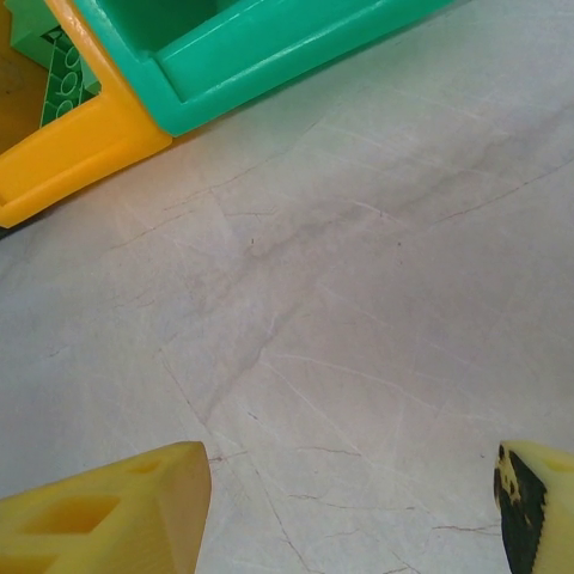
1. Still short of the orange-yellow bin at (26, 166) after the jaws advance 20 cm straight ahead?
nope
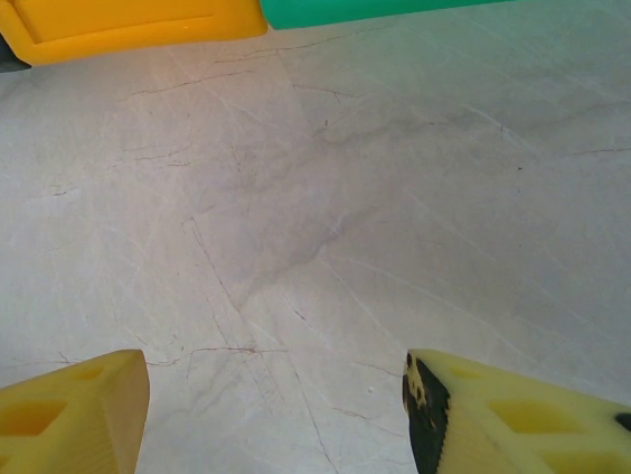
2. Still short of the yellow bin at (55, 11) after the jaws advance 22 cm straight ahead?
nope
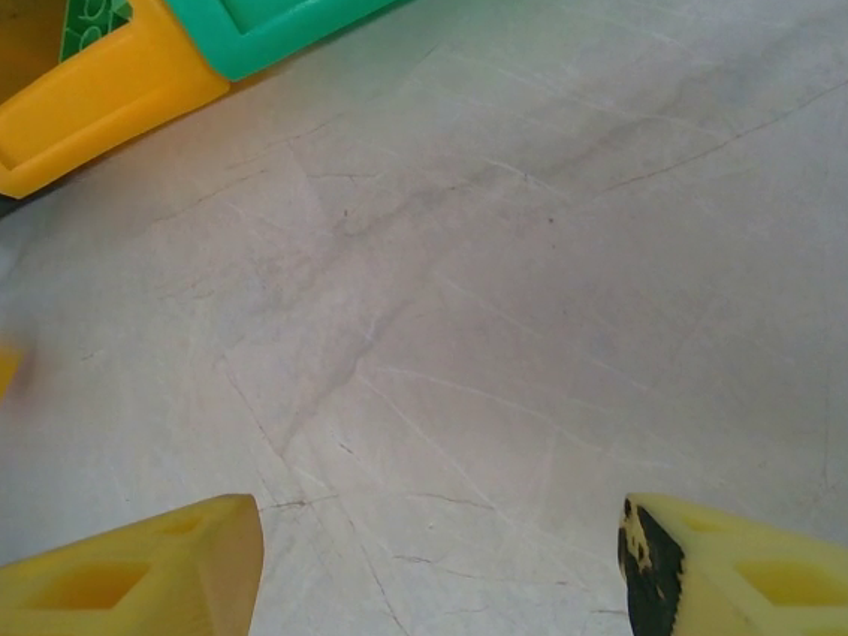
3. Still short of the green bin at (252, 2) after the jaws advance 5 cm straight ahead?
yep
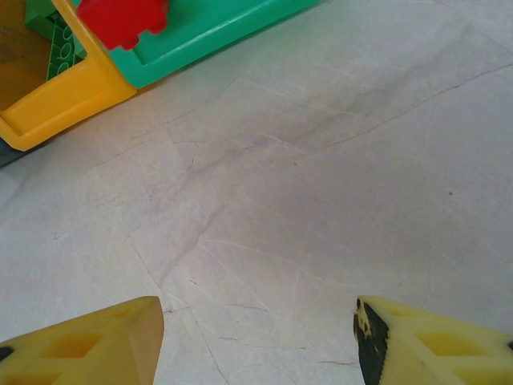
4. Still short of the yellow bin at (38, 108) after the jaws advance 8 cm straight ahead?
yep
